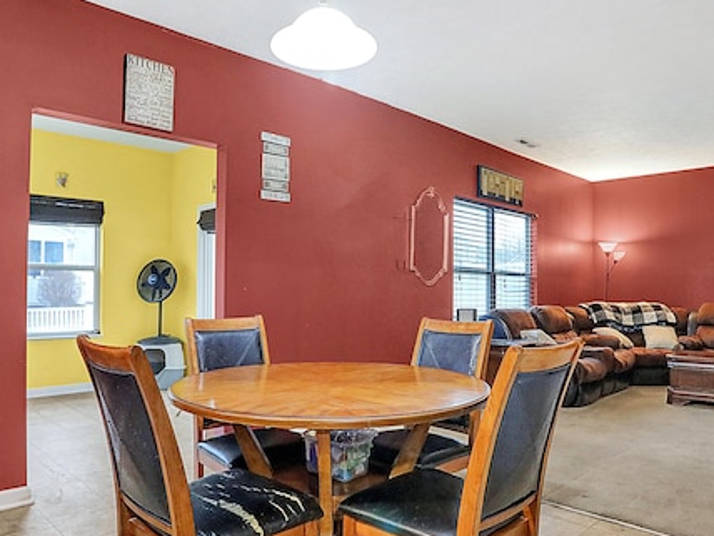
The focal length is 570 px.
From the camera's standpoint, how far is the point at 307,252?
13.2 feet

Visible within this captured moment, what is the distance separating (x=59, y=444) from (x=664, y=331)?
609 centimetres

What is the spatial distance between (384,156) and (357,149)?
0.32 m

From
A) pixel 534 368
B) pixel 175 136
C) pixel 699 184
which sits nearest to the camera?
pixel 534 368

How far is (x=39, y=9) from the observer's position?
112 inches

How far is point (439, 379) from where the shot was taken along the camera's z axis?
6.80 feet

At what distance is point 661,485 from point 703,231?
15.9ft

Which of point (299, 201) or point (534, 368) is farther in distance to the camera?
point (299, 201)

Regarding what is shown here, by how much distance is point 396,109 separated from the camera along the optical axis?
4780mm

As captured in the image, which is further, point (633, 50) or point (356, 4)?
point (633, 50)

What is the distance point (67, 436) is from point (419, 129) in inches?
145

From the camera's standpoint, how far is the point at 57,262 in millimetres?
5597

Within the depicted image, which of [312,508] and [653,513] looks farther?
[653,513]

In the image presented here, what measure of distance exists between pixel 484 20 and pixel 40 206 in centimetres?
432

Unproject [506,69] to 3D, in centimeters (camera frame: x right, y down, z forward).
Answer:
(103, -137, 391)

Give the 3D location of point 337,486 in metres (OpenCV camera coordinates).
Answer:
(-0.07, 0.80, 2.06)

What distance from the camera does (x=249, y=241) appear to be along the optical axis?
12.1ft

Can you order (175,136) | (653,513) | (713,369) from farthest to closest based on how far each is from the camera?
(713,369), (175,136), (653,513)

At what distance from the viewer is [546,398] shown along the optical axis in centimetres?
153

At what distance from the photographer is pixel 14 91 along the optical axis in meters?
2.76

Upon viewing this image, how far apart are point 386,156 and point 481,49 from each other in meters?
1.31

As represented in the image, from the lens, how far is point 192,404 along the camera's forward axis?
1.63 metres

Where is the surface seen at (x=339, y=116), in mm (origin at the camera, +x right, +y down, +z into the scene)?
(-132, -1148, 4304)
